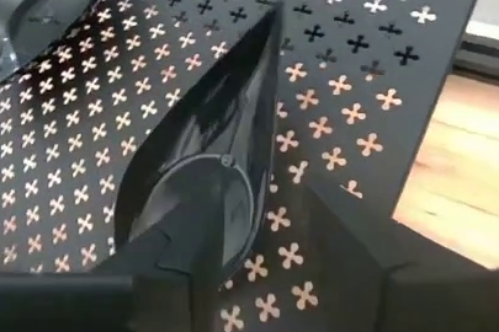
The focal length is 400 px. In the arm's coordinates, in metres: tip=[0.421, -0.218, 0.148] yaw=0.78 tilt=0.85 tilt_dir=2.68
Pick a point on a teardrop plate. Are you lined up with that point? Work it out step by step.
Teardrop plate: at (207, 161)
Spot straight below the gripper: (281, 203)
Offset right in the image: about -0.022 m
Offset up in the image: about 0.013 m
Image right, in the arm's axes = (cos(yaw), sin(yaw)) = (cos(0.78), sin(0.78)) = (0.711, 0.703)
Image up, in the arm's axes = (-sin(yaw), cos(yaw)) = (-0.703, 0.711)
Move = offset right * image right + offset up * image up = -0.022 * (0.711, 0.703) + 0.013 * (-0.703, 0.711) = (-0.025, -0.006) m
Target = tip + move = (0.421, -0.218) + (-0.025, -0.006) = (0.396, -0.224) m
Distance to move = sqrt((-0.025)^2 + (-0.006)^2) = 0.026 m
Lined up (within 0.02 m)? 0.026 >= 0.02, so no
